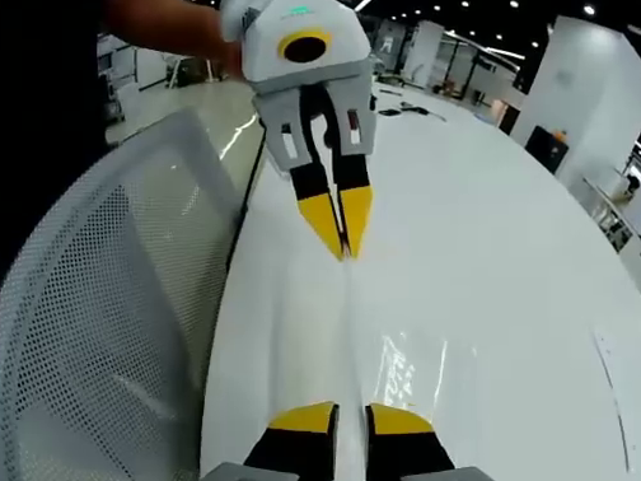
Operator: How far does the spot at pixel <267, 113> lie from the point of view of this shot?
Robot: ~171 mm.
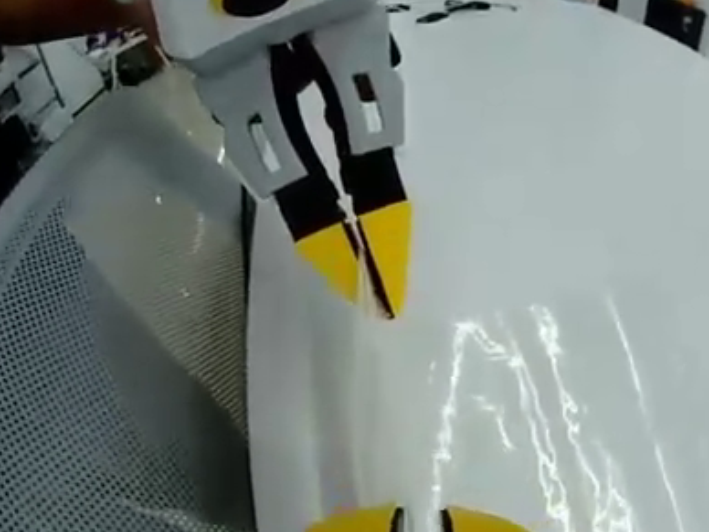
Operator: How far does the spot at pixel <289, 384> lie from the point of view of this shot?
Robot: ~205 mm.
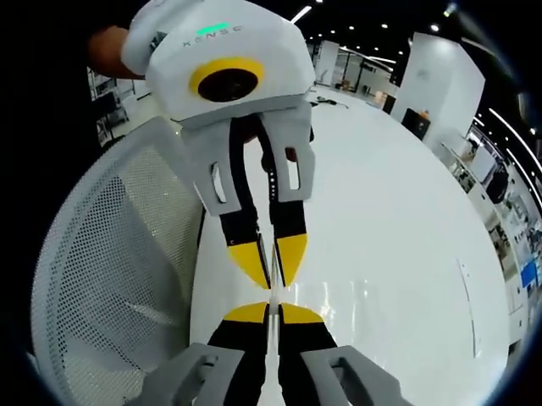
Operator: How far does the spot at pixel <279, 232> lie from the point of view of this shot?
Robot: ~127 mm.
